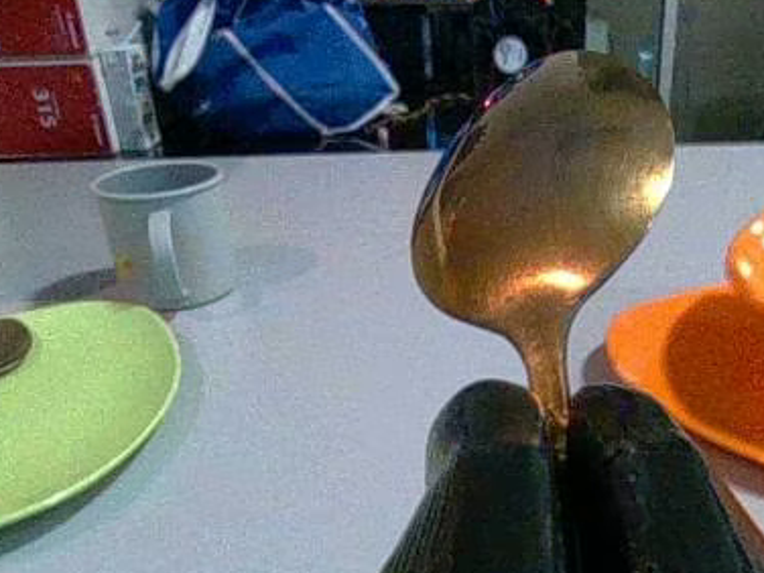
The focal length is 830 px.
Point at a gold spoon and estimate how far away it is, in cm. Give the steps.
Pixel: (551, 185)
Endpoints: (433, 177), (623, 260)
Apparent size = √((623 - 433)² + (260 - 177)²) = 207 px
True size ≈ 3.1 cm
Distance = focal length × true size / apparent size = 830 × 3.1 / 207 = 12.4 cm
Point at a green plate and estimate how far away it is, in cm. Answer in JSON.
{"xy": [53, 425], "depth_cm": 38.4}
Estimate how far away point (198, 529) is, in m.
0.330
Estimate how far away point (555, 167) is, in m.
0.121
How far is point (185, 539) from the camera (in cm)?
32.5
